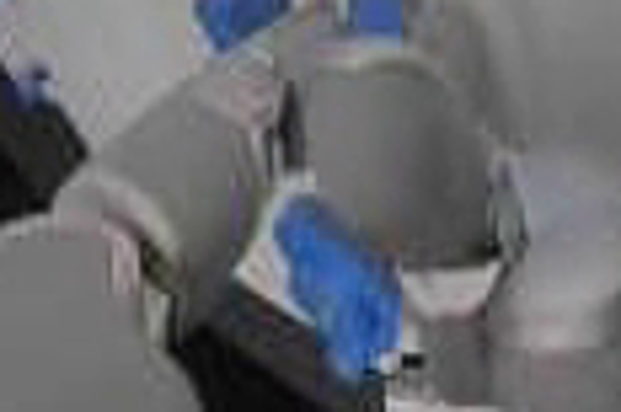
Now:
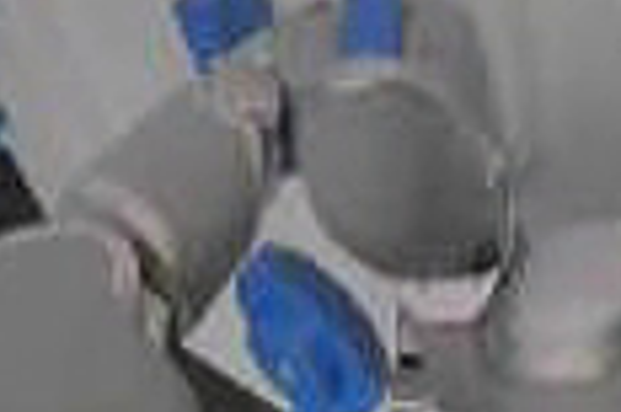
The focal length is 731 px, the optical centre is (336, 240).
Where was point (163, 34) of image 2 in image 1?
[188, 16]
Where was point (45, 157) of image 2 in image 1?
[88, 109]
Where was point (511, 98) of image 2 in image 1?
[517, 93]
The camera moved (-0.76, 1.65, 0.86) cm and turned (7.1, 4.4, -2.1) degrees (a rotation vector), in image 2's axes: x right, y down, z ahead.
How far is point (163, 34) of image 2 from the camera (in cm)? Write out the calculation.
Match in image 1: (188, 16)
Lens distortion: too large to triangulate
Estimated depth ≈ 19.1 cm
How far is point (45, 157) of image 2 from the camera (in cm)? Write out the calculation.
Match in image 1: (88, 109)
Lens distortion: too large to triangulate
Estimated depth ≈ 29.9 cm
